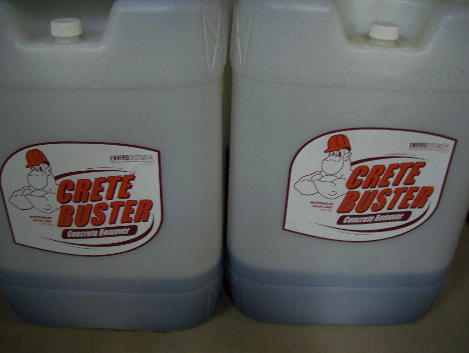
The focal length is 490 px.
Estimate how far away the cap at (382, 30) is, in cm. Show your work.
Endpoints: (369, 28), (399, 32)
Actual span: about 3.4 cm
Apparent span = sqrt((399 - 369)^2 + (32 - 28)^2) = 30 px
Distance from the camera = focal length * actual span / apparent span = 490 * 3.4 / 30 = 55.5 cm
